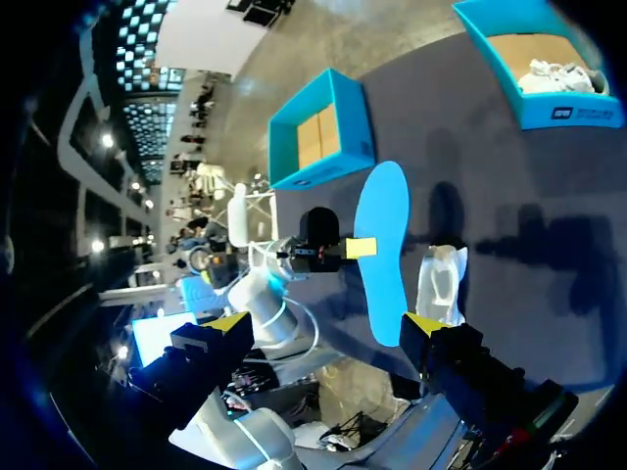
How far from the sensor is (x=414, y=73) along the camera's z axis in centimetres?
39.2

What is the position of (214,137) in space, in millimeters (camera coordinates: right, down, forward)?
(-3374, -3072, 4901)

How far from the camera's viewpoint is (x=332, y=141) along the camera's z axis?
0.65 metres

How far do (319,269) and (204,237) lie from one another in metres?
3.50

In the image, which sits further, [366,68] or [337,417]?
[337,417]

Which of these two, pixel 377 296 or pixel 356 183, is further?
pixel 356 183

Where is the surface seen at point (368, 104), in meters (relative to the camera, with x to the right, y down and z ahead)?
(0.127, -0.420, 0.525)

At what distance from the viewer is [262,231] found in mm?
2946

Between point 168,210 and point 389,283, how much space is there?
673.0 centimetres

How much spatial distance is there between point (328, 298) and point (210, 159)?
628.7 cm

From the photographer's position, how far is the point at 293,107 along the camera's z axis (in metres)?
0.63

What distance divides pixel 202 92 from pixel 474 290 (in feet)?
25.30

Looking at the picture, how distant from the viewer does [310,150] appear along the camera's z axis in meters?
0.74

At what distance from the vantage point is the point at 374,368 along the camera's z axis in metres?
1.55

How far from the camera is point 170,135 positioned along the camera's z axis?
445.7 centimetres

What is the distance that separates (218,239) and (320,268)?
362.0 centimetres

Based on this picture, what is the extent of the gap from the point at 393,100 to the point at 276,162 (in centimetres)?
47.5

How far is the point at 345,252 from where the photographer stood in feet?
0.91

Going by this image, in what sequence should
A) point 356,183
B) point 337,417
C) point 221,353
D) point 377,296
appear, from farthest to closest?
point 337,417 → point 356,183 → point 377,296 → point 221,353

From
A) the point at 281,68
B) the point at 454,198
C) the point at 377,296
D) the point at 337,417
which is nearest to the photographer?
the point at 377,296

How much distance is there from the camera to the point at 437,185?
0.42m

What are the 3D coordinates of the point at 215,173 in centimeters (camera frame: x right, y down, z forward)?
(-149.4, -89.1, 234.6)

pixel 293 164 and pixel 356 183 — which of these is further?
pixel 293 164
